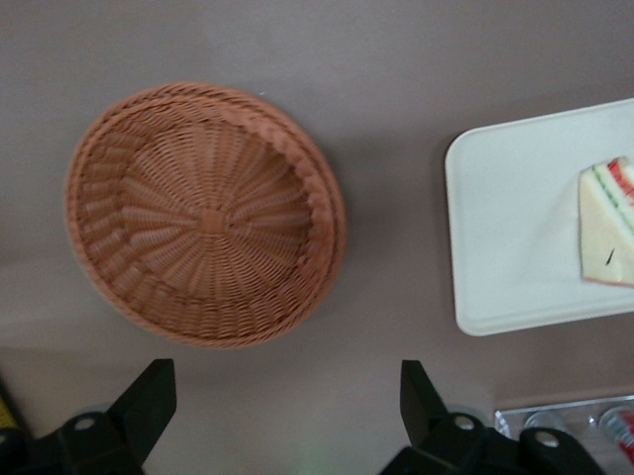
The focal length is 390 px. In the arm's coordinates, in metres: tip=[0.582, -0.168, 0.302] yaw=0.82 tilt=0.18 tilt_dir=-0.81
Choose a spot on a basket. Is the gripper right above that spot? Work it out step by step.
Basket: pixel (203, 213)
Going straight down, the gripper lands at: (309, 205)
Gap right in the image ~ -0.121 m
Gap up in the image ~ -0.009 m
Image right, in the arm's axes = (cos(yaw), sin(yaw)) = (cos(0.82), sin(0.82)) = (0.682, 0.731)
Image up, in the arm's axes = (-sin(yaw), cos(yaw)) = (-0.731, 0.682)
Move = gap right * image right + gap up * image up = -0.121 * (0.682, 0.731) + (-0.009) * (-0.731, 0.682) = (-0.076, -0.095) m
Goal = tip + move = (0.582, -0.168) + (-0.076, -0.095) = (0.506, -0.263) m
Length of the move = sqrt((-0.076)**2 + (-0.095)**2) = 0.122 m
Lined up (within 0.02 m)? 0.122 >= 0.02, so no
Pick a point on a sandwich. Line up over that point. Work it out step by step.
Sandwich: pixel (606, 223)
Going straight down, the gripper lands at: (309, 205)
Gap right in the image ~ 0.328 m
Gap up in the image ~ -0.022 m
Image right, in the arm's axes = (cos(yaw), sin(yaw)) = (cos(0.82), sin(0.82)) = (0.682, 0.731)
Image up, in the arm's axes = (-sin(yaw), cos(yaw)) = (-0.731, 0.682)
Move = gap right * image right + gap up * image up = 0.328 * (0.682, 0.731) + (-0.022) * (-0.731, 0.682) = (0.240, 0.225) m
Goal = tip + move = (0.582, -0.168) + (0.240, 0.225) = (0.822, 0.057) m
Length of the move = sqrt(0.240**2 + 0.225**2) = 0.329 m
Already lined up (within 0.02 m)? 0.329 >= 0.02, so no
